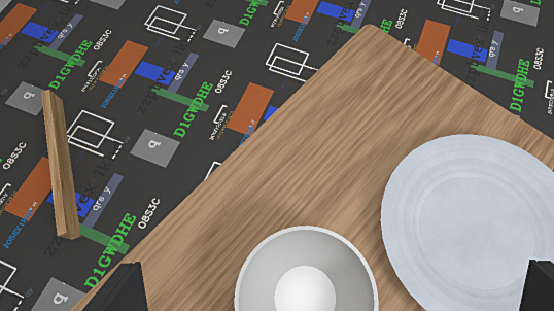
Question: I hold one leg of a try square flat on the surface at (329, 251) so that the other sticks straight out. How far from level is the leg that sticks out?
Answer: 34 deg

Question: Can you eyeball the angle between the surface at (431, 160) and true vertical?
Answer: 68 deg

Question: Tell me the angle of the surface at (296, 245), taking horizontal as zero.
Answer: 57 deg

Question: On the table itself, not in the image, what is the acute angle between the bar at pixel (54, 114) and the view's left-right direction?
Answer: 71 deg

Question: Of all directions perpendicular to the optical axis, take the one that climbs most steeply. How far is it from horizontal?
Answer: 23 deg

